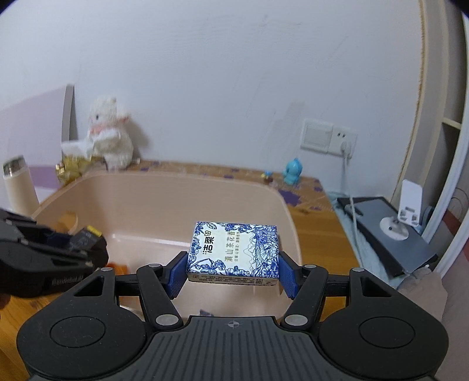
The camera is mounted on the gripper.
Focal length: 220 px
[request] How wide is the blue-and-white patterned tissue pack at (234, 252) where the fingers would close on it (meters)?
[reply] 0.055 m
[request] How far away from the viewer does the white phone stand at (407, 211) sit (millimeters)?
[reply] 404 mm
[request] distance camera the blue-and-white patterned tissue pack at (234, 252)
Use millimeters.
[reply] 130 mm
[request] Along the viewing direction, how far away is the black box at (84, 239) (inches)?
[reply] 7.3 in
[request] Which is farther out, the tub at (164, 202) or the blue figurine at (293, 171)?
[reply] the blue figurine
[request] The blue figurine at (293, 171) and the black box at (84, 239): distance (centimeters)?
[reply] 49.9 cm
